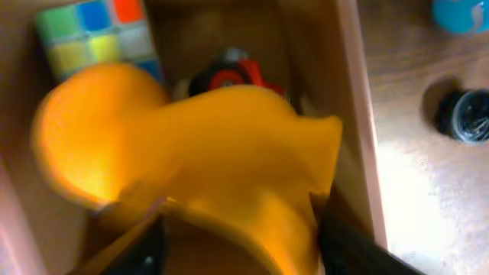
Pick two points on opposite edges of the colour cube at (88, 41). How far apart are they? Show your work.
Physical size ≈ 6.3 cm
Edge pixels: (41, 41), (151, 41)
Size in pixels = 151 - 41 = 110 px
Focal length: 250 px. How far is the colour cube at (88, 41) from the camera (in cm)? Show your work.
Distance from the camera = focal length · physical size / size in pixels = 250 · 6.3 / 110 = 14.3 cm
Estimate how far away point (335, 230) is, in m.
0.079
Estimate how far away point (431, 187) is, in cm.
25.9
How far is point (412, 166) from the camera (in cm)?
25.2
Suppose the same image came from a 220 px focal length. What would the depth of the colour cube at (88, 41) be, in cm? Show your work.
Distance from the camera = focal length · physical size / size in pixels = 220 · 6.3 / 110 = 12.6 cm
